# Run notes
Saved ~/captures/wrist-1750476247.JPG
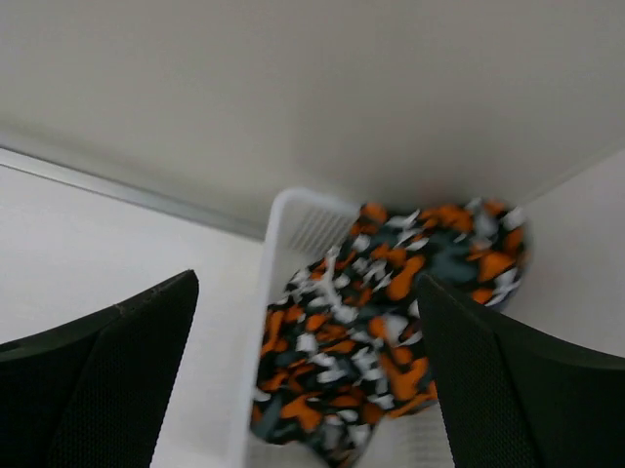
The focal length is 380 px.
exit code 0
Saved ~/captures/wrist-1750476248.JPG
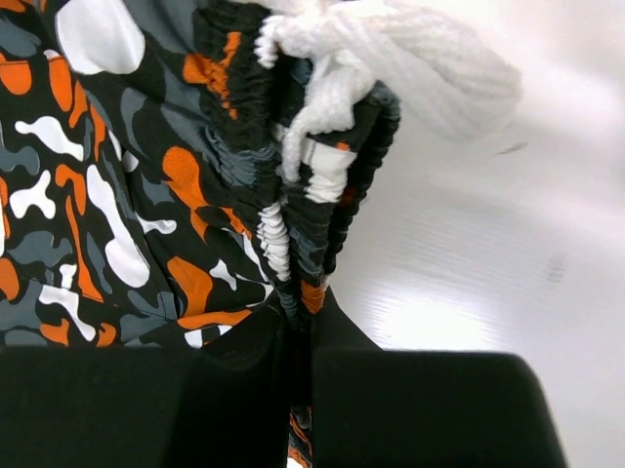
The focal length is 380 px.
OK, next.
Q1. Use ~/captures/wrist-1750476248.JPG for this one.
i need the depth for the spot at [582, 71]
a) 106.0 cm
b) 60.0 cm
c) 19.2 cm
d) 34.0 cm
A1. c

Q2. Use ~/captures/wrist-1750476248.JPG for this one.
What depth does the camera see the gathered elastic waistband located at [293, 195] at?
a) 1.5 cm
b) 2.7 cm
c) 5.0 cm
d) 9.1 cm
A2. d

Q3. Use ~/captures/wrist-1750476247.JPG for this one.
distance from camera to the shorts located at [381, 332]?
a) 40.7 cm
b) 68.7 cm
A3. a

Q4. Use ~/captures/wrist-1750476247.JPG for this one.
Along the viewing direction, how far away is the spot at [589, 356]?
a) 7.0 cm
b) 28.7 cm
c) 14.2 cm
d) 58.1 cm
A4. a

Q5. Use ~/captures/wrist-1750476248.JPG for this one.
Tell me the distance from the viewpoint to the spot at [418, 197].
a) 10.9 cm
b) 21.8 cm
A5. b

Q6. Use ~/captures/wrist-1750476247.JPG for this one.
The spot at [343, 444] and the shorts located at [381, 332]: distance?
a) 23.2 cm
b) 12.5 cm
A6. b

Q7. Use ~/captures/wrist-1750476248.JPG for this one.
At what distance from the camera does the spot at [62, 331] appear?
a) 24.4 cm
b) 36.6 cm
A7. a

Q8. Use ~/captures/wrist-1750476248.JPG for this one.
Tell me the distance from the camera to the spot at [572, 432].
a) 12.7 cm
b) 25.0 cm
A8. b

